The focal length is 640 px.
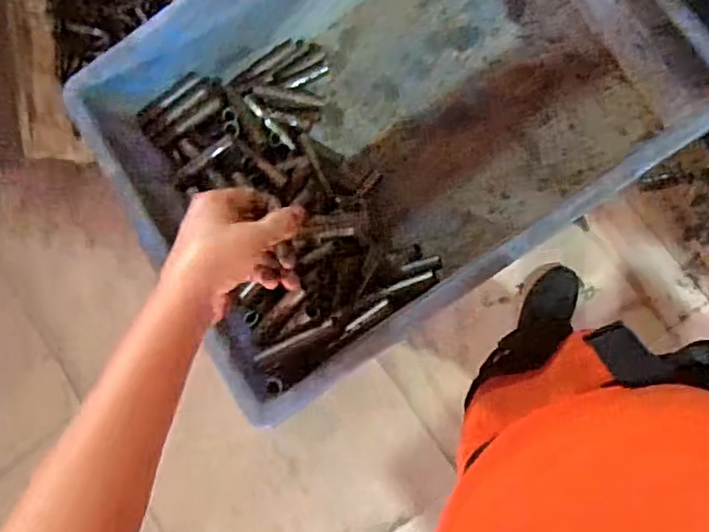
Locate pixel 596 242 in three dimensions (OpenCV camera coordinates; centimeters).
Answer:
(49.3, -4.9, 125.9)

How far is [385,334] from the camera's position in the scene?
21.52 inches

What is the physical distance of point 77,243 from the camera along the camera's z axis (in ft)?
5.408

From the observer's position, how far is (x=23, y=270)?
1.669 meters

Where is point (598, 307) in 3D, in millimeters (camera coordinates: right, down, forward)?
(490, 81, 1250)

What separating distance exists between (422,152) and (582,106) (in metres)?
0.176

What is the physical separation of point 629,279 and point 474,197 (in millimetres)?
713

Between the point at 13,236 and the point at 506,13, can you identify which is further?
the point at 13,236

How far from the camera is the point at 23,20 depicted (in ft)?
4.245

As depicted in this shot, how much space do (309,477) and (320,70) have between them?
3.251ft

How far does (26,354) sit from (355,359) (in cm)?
141.3

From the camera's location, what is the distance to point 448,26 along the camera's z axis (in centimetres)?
67.6

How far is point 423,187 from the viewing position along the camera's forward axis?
0.688 meters

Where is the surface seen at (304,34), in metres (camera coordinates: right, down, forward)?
(-0.054, -0.258, 0.701)

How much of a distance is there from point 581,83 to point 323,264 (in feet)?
1.072

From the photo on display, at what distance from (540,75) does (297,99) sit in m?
0.264

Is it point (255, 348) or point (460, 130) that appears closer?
point (255, 348)

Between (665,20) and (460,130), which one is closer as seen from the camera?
(665,20)

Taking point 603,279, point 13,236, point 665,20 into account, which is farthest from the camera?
point 13,236

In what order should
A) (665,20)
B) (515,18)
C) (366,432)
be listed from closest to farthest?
(665,20) < (515,18) < (366,432)

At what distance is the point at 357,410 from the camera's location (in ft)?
4.592

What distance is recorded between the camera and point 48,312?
5.537ft

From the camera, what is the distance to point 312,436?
1.431 meters
